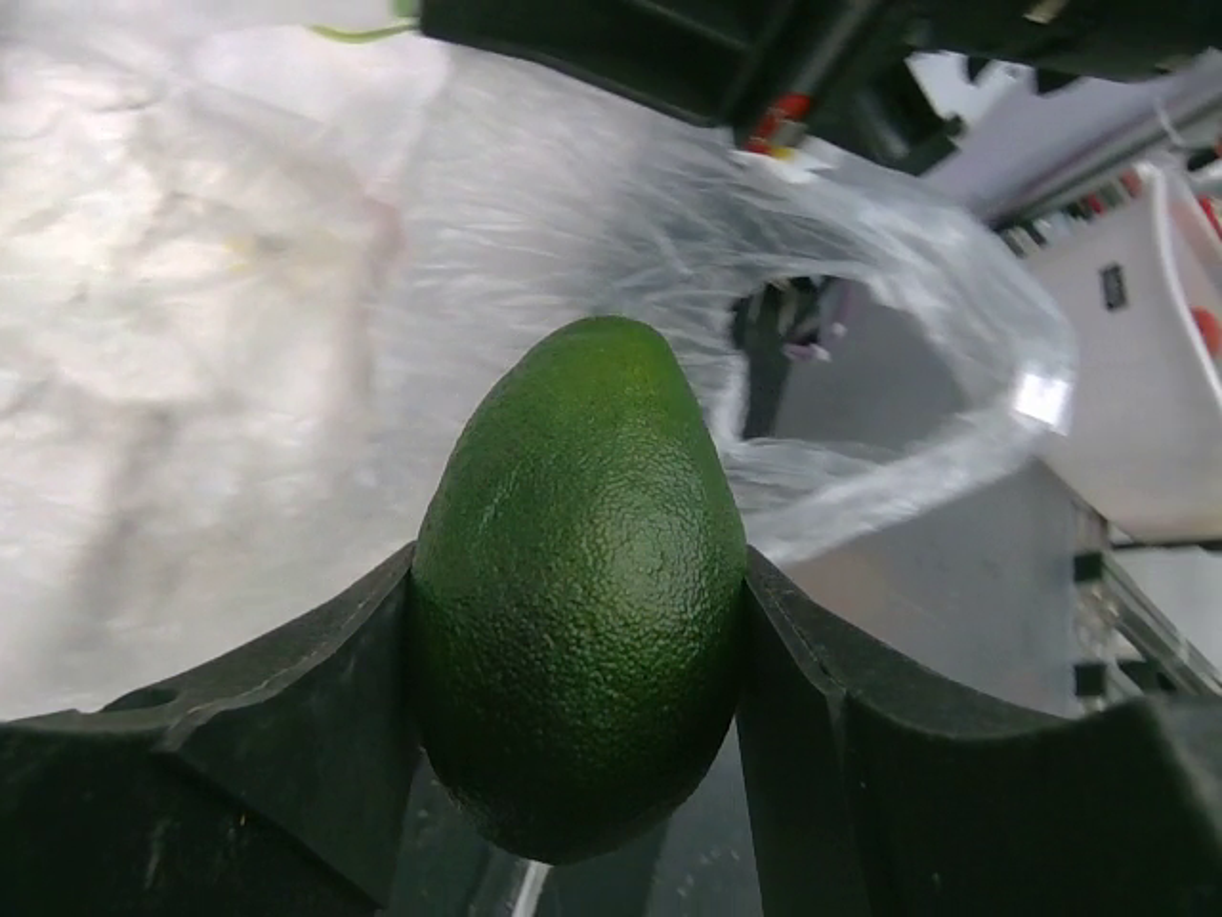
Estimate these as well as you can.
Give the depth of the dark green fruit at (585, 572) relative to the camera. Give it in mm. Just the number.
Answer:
108
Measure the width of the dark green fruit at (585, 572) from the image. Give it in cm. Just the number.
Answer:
5.4
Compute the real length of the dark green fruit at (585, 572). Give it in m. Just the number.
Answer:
0.094
